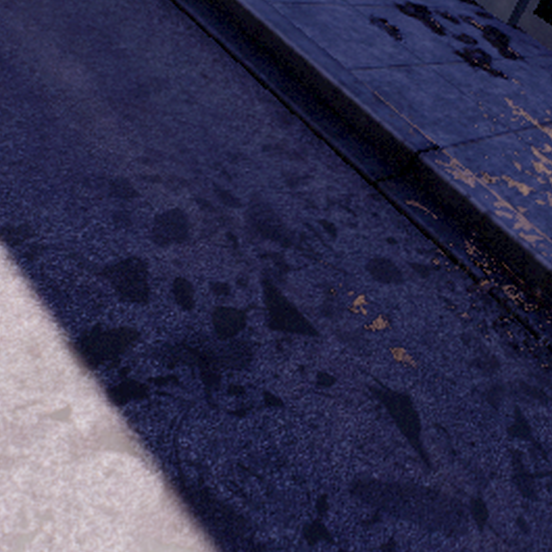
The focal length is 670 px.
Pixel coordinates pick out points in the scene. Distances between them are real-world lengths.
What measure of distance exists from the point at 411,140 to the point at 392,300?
172 cm

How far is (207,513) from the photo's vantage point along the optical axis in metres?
3.04

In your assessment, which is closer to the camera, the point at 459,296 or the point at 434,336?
the point at 434,336

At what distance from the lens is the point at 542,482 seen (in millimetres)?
3599

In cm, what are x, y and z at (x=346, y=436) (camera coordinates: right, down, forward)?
(39, 82, 350)

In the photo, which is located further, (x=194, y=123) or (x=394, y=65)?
(x=394, y=65)

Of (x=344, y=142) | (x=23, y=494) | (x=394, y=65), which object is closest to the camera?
(x=23, y=494)

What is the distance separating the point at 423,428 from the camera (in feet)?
12.0

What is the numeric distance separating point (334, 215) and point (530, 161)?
231 cm

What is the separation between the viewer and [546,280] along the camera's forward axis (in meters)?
4.72

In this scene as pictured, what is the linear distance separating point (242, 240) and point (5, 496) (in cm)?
200

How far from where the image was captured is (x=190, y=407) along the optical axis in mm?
3398

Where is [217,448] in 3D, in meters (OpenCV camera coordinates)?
(-0.24, 0.79, 3.27)

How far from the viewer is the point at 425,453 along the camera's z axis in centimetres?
355

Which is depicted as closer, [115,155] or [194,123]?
[115,155]

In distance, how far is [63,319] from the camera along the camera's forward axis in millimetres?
3581

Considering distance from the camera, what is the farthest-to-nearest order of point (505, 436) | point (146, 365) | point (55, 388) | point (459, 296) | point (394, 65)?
point (394, 65)
point (459, 296)
point (505, 436)
point (146, 365)
point (55, 388)

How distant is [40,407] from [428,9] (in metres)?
7.09

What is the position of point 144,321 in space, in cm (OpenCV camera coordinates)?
(-65, 23, 370)

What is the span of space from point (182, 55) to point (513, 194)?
3.09 metres

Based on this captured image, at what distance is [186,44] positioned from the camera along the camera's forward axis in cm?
606

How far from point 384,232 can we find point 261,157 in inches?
43.3

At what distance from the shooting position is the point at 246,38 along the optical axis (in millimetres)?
6371
